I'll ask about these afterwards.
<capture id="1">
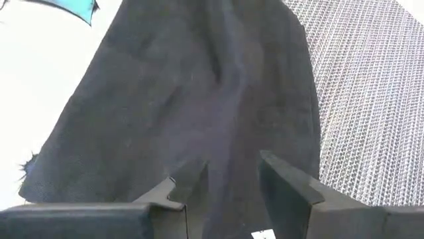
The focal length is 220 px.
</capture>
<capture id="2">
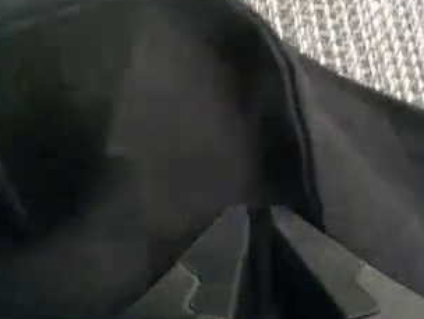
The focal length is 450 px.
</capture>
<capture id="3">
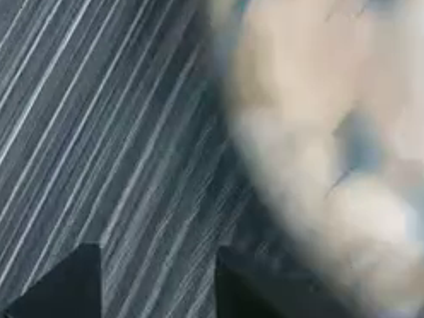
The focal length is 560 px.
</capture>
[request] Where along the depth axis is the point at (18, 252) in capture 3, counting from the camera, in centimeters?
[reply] 14.0 cm
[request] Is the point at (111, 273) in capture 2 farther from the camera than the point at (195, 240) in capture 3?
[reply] nope
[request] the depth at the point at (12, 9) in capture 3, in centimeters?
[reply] 14.3 cm
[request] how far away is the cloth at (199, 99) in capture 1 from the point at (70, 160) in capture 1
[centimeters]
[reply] 10.0 cm
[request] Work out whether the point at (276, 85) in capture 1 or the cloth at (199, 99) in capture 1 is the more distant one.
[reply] the point at (276, 85) in capture 1
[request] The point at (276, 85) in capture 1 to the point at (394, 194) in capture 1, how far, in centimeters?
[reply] 18.4 cm
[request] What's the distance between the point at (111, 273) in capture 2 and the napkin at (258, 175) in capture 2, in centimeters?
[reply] 4.6 cm
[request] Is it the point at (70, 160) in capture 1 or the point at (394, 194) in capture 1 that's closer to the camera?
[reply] the point at (70, 160) in capture 1
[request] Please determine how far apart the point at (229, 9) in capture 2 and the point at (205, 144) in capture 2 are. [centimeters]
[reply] 4.2 cm
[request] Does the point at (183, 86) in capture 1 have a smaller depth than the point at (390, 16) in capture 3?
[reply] yep
